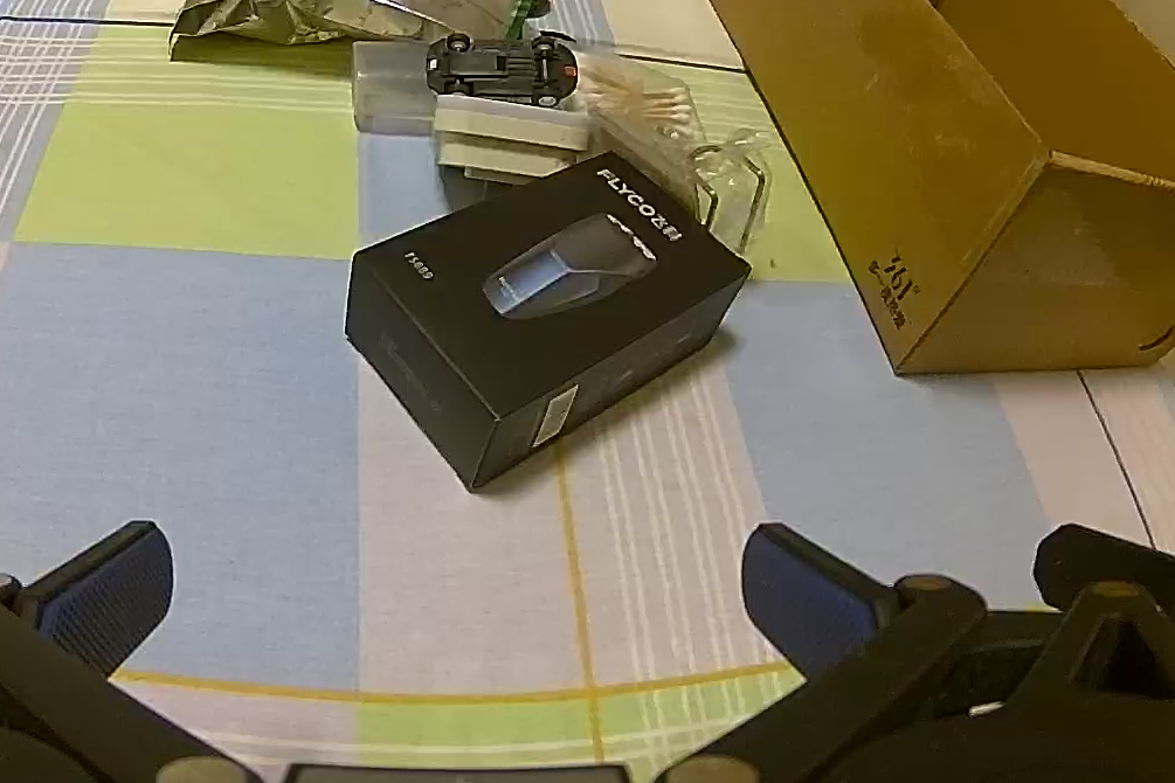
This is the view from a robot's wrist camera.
Input: Would the part of the silver foil bag at column 344, row 6 be in the half of this photo touching the neighbouring image if the neighbour went on the right? Return JSON.
Output: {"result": "no"}
Input: Which way should I slide the picture under the crop box to centre the silver foil bag at column 344, row 6, right or left? Return JSON.
Output: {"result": "right"}
